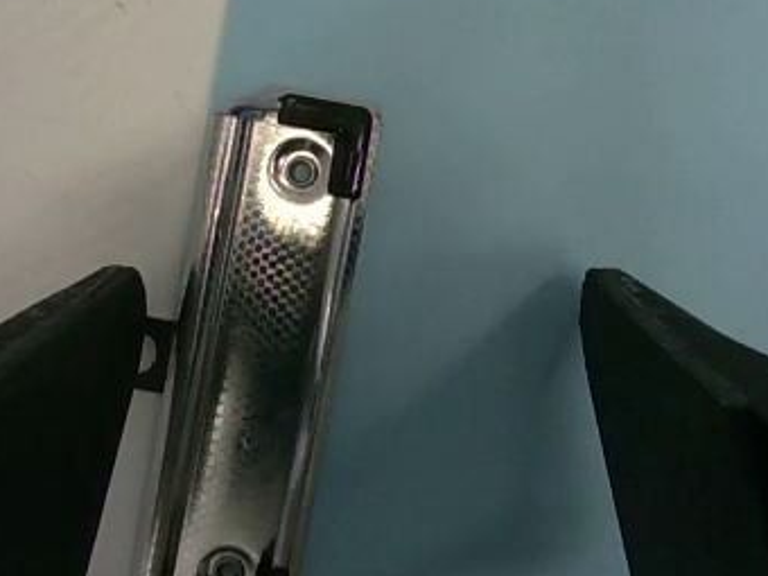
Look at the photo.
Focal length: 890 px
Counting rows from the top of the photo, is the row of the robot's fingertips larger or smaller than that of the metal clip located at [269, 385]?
smaller
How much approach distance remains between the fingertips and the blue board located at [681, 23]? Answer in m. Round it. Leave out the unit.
0.04
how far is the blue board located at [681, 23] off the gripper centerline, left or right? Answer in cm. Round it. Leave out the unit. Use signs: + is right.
6
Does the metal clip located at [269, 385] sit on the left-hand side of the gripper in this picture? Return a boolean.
true
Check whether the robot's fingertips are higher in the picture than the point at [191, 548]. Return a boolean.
true
